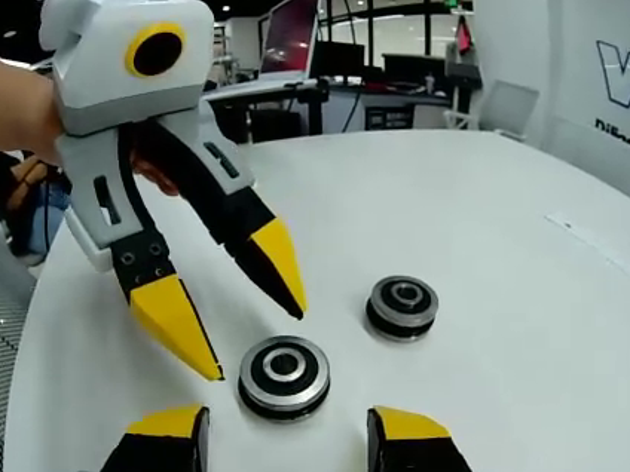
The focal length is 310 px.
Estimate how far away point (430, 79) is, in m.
2.196
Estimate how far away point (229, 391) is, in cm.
14.8
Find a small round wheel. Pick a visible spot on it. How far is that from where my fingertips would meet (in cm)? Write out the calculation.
Where the fingertips would meet: at (297, 396), depth ≈ 12.5 cm
Small round wheel: at (283, 371), depth ≈ 13.6 cm
Ahead = object depth - fingertip depth = 13.6 - 12.5 = 1.1 cm
Right of the fingertips ≈ -0.6 cm
Down from the fingertips ≈ -0.8 cm
Distance = √(ahead² + right² + down²) = √(1.1² + (-0.6)² + (-0.8)²) = 1.5 cm
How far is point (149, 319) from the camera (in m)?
0.111
